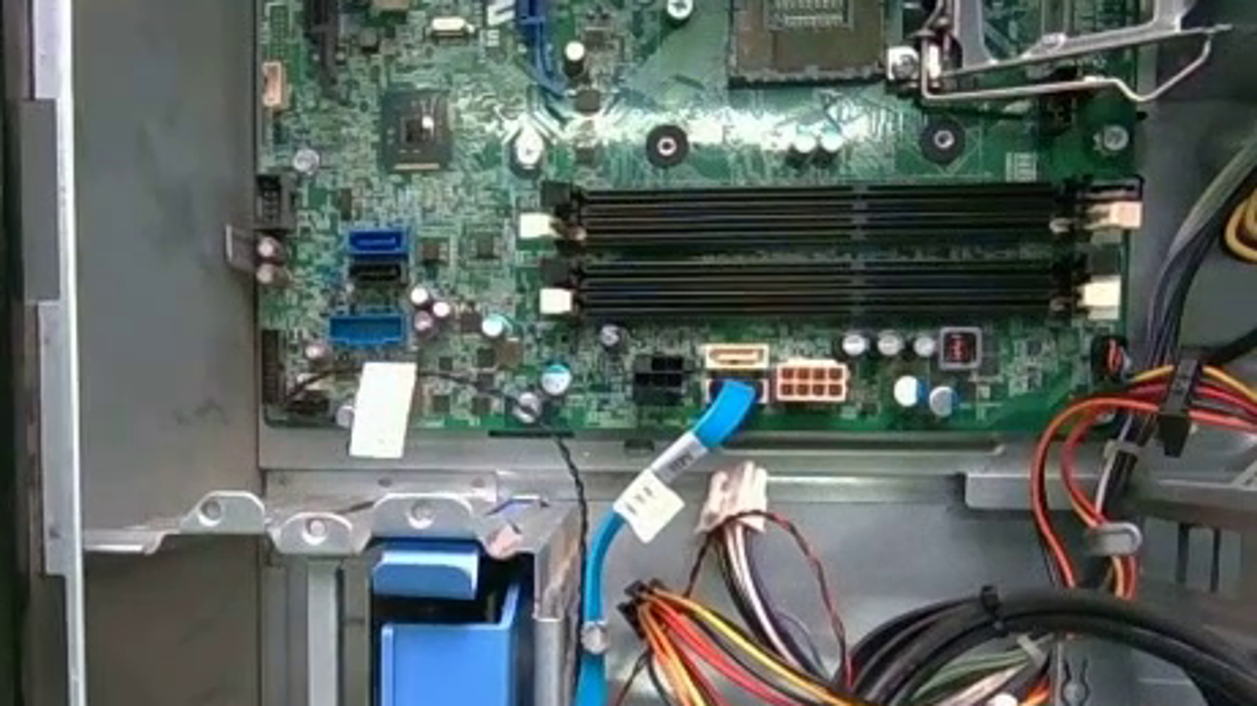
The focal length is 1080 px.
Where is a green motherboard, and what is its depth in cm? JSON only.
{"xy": [606, 162], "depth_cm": 30.8}
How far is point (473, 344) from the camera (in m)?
0.32
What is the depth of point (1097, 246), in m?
0.28
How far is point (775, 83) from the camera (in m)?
0.30
